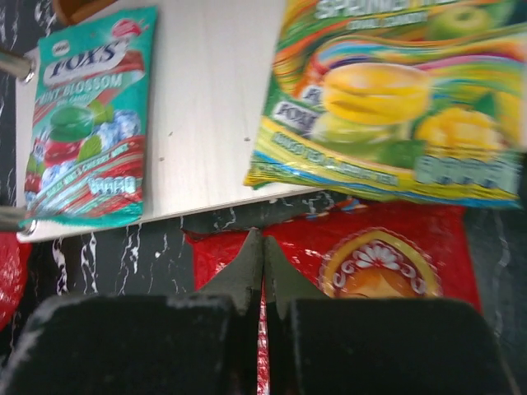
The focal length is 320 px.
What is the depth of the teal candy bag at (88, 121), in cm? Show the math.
True size ≈ 17.5 cm
Endpoints: (81, 225), (96, 21)
Size in pixels = √((96 - 81)² + (225 - 21)²) = 205 px
Depth = focal length · true size / size in pixels = 320 · 17.5 / 205 = 27.3 cm
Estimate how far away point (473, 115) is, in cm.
13.4
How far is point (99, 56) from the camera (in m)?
0.26
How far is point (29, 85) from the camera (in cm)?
32.8
